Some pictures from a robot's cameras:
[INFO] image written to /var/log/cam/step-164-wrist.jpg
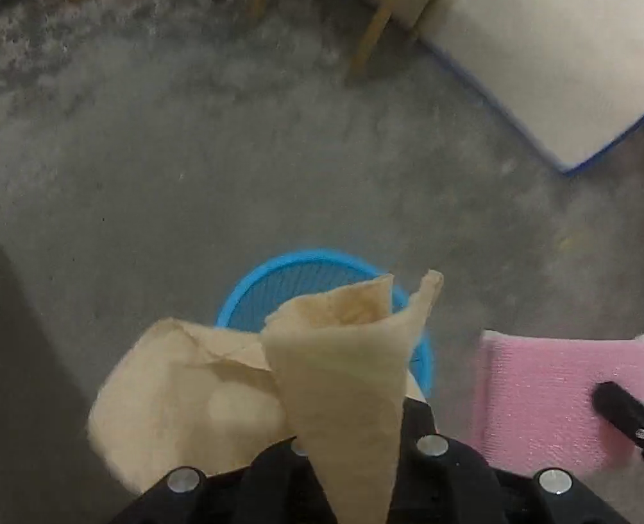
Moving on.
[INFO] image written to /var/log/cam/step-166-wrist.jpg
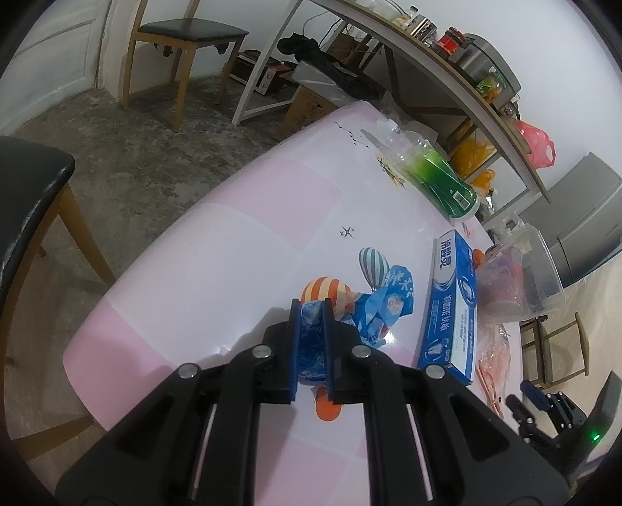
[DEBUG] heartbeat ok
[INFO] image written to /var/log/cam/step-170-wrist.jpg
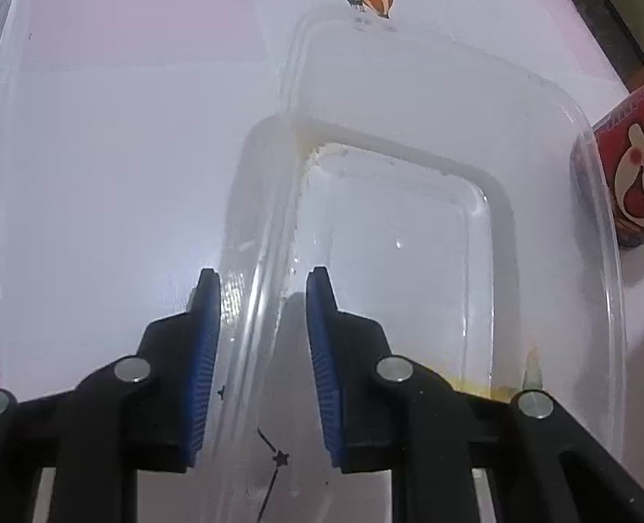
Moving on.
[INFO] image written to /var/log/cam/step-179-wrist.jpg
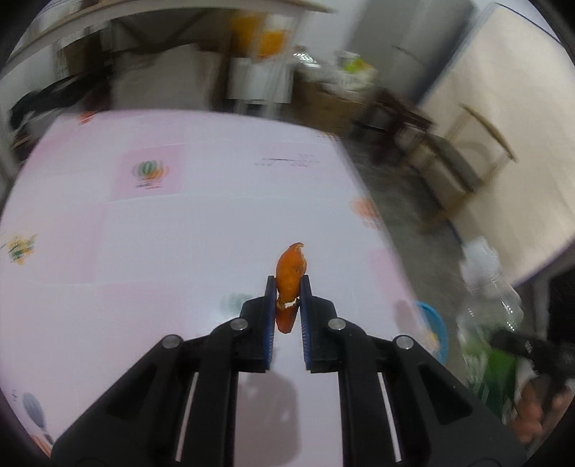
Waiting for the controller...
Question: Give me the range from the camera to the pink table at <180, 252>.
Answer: The pink table at <180, 252> appears at a camera distance of 20.0 centimeters.

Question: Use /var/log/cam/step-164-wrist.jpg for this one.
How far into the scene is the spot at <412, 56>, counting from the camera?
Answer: From the look of it, the spot at <412, 56> is 108.0 centimeters from the camera.

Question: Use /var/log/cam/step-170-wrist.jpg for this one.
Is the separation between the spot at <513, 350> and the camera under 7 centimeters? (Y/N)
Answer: N

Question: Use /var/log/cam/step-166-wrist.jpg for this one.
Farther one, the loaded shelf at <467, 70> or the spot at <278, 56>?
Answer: Of the loaded shelf at <467, 70> and the spot at <278, 56>, the camera is farther from the spot at <278, 56>.

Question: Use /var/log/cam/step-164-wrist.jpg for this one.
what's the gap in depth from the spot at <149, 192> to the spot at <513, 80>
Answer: Compared with the spot at <149, 192>, the spot at <513, 80> is farther from the lens by 31.1 centimeters.

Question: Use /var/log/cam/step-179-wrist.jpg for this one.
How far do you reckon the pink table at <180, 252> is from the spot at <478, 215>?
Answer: The direct distance between the pink table at <180, 252> and the spot at <478, 215> works out to 155.1 centimeters.

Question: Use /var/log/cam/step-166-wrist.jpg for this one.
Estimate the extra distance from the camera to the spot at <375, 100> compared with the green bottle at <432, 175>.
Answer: The camera's distance to the spot at <375, 100> is greater than its distance to the green bottle at <432, 175> by 61.3 centimeters.

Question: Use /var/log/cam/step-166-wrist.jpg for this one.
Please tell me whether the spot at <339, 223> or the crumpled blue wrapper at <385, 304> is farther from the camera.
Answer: Checking the spot at <339, 223> against the crumpled blue wrapper at <385, 304>, the farther from the camera turns out to be the spot at <339, 223>.

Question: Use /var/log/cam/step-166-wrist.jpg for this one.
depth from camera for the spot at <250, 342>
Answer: From the look of it, the spot at <250, 342> is 12.0 centimeters from the camera.

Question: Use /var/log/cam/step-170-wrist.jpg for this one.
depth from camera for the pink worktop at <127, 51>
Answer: In camera coordinates, the pink worktop at <127, 51> has a depth of 14.5 centimeters.

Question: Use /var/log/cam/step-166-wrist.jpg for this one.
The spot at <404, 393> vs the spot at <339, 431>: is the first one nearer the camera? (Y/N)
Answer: Y

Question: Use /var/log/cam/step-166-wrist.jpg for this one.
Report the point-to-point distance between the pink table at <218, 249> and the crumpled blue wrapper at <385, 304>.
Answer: The distance separating the pink table at <218, 249> and the crumpled blue wrapper at <385, 304> is roughly 10.4 centimeters.

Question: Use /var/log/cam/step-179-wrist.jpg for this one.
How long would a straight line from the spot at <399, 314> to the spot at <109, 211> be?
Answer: A straight line from the spot at <399, 314> to the spot at <109, 211> would be 36.5 centimeters long.

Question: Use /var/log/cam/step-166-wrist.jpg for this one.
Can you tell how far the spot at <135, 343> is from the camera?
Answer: The camera sees the spot at <135, 343> at a depth of 8.7 centimeters.

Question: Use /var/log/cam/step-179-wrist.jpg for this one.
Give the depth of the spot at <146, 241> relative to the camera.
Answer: The spot at <146, 241> is at a depth of 19.3 centimeters.

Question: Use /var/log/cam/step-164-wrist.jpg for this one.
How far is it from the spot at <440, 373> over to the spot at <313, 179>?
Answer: The segment joining the spot at <440, 373> and the spot at <313, 179> has a length of 44.9 centimeters.

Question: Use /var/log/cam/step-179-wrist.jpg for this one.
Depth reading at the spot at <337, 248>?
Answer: Looking through the camera, the spot at <337, 248> is about 25.6 centimeters away.

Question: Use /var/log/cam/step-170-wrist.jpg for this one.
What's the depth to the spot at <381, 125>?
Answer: Seen from the camera, the spot at <381, 125> lies at a depth of 16.9 centimeters.

